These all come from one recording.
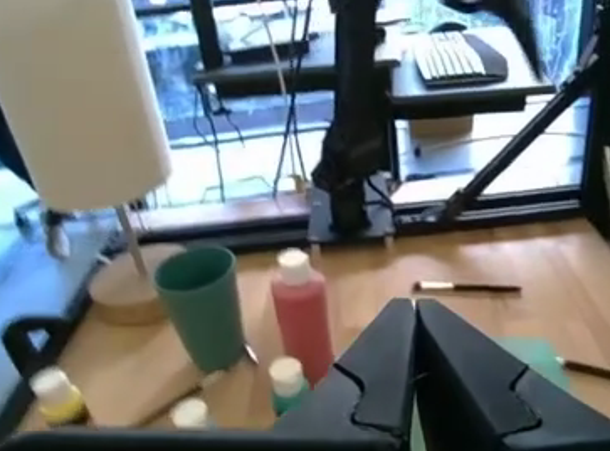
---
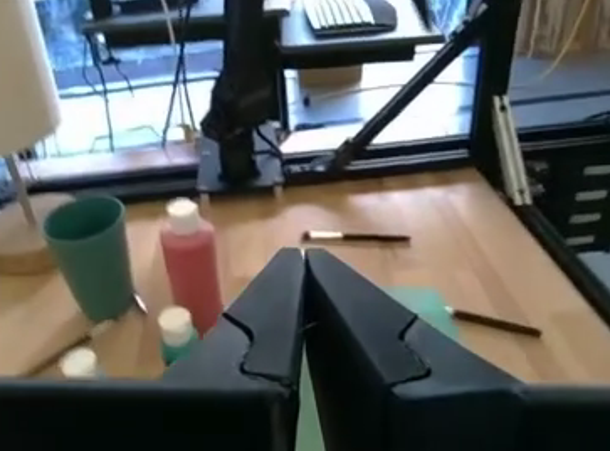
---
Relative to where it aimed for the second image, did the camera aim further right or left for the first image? left
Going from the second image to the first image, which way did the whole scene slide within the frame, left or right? right
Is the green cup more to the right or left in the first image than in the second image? right
